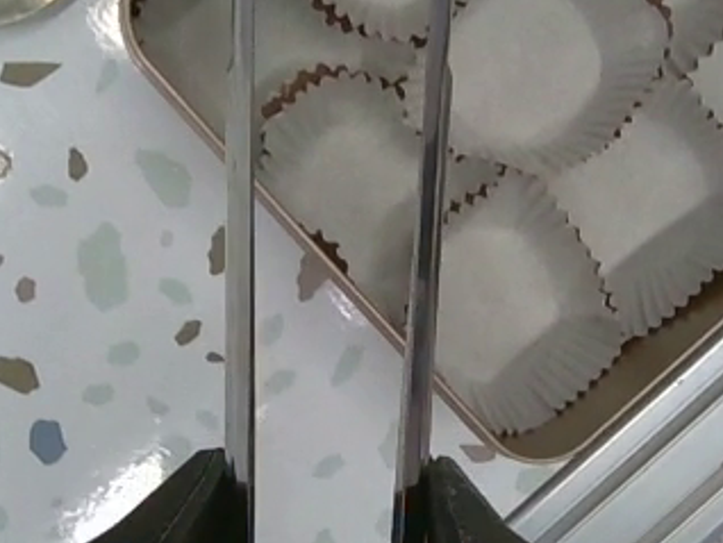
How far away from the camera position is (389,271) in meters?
0.283

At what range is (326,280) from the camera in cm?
30.2

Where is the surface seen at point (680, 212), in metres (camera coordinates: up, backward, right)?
(0.020, -0.307, 0.111)

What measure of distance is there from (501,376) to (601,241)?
0.190ft

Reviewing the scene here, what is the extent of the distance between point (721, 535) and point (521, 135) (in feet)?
0.569

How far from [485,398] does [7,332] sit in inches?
6.27

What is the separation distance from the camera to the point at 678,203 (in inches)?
12.05

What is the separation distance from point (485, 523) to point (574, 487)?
23.1 centimetres

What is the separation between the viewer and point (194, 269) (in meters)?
0.295

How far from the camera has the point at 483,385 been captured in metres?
0.306

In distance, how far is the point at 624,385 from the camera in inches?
10.69

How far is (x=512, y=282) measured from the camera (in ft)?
1.001

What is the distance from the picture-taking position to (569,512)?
1.066ft

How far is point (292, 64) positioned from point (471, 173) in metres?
0.063

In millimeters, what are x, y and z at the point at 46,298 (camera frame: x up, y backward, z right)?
(-9, -290, -102)

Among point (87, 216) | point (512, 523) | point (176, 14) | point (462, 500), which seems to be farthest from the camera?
point (512, 523)

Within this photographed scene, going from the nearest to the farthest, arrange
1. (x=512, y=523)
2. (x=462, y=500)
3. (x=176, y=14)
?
(x=462, y=500)
(x=176, y=14)
(x=512, y=523)

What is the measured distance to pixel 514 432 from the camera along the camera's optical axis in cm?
28.8

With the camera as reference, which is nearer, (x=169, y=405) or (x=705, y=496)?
(x=169, y=405)

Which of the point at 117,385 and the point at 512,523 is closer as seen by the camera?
the point at 117,385

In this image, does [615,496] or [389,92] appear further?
[615,496]

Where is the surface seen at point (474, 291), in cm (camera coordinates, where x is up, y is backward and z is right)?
(-0.7, -30.4, 3.9)

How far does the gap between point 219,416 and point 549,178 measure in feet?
0.445
